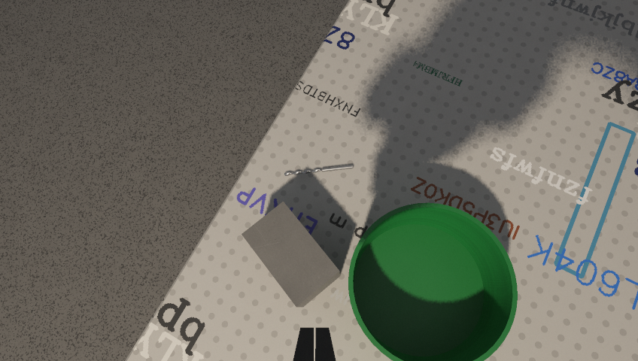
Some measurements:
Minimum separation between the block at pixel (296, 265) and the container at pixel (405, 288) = 0.6 cm
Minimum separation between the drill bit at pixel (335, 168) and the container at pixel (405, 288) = 5.3 cm
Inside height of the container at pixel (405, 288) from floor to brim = 4.7 cm
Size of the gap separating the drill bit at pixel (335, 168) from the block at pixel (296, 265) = 3.2 cm
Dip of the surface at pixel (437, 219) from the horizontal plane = 87 deg
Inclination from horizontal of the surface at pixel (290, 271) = 0 deg
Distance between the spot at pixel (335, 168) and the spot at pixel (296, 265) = 9.3 cm
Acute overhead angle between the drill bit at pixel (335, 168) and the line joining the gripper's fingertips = 6 deg
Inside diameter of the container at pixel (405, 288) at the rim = 9.5 cm
